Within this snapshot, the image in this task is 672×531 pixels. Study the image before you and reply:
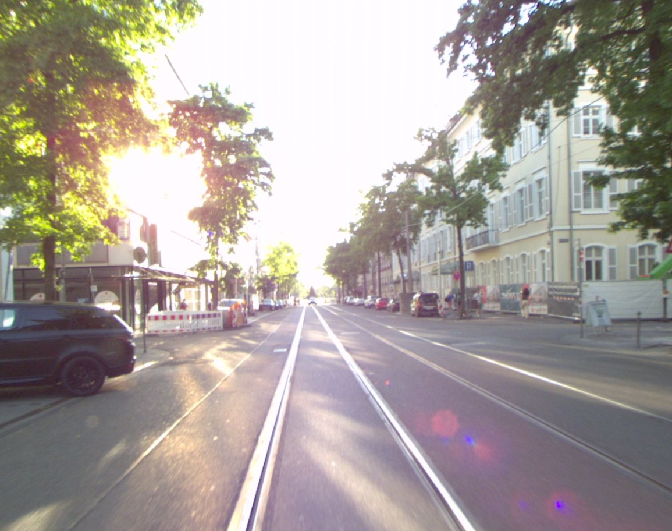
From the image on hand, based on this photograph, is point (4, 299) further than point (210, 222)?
No

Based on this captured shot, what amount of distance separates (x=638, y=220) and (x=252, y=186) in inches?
825

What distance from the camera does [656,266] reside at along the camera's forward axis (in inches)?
1103

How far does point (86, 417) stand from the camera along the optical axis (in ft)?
26.3

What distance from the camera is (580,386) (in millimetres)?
9421

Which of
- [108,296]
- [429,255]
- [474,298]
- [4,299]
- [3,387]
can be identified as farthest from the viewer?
[429,255]

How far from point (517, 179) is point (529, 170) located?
5.87ft

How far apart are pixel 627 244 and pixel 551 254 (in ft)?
12.6

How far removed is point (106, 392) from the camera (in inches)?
404

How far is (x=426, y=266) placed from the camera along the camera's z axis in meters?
61.5

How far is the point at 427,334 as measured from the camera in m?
22.4

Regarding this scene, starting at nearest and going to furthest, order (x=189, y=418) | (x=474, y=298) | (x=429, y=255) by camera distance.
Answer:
(x=189, y=418), (x=474, y=298), (x=429, y=255)

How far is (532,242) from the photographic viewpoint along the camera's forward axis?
3286cm

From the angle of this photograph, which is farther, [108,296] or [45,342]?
[108,296]

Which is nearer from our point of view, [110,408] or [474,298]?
[110,408]

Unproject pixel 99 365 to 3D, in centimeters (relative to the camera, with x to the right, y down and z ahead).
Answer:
(-438, 185, 940)

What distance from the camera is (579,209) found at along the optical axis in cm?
2975

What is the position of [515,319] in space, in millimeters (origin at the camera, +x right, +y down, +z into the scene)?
(9870, 3078, 30060)

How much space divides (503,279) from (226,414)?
3273 cm

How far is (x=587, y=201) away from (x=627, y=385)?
75.6 ft

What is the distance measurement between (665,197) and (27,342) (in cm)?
1486

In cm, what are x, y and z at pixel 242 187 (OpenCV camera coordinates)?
(-523, -420, 2928)

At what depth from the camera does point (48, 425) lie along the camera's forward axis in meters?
7.55
